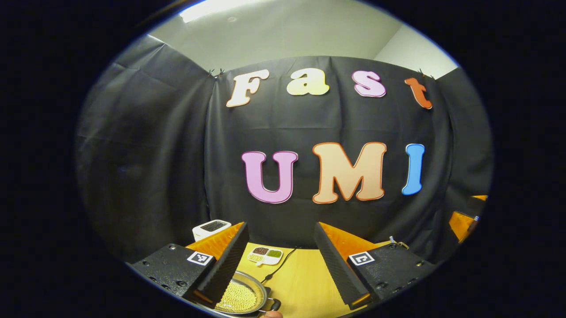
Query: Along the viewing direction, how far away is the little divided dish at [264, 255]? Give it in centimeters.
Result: Approximately 52.7 centimeters.
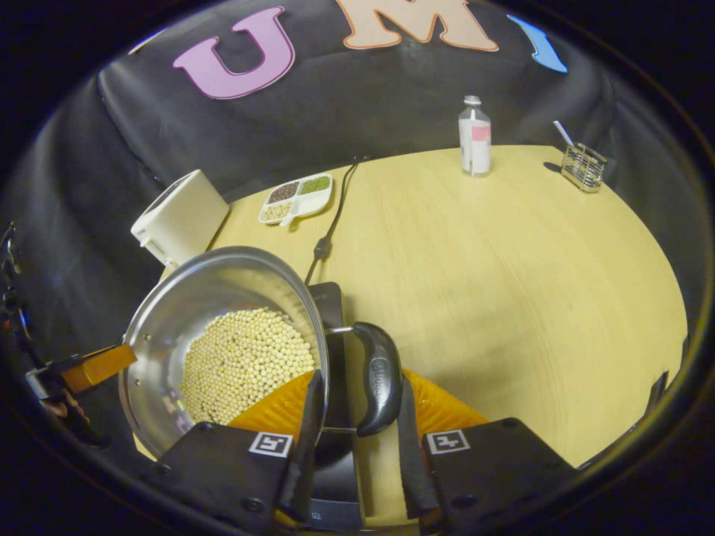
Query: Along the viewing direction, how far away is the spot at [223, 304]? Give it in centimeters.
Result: Approximately 23.9 centimeters.
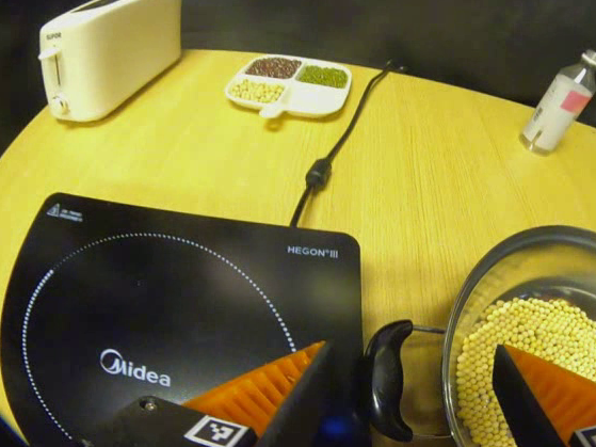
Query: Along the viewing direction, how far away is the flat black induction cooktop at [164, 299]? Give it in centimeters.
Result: Approximately 19.3 centimeters.
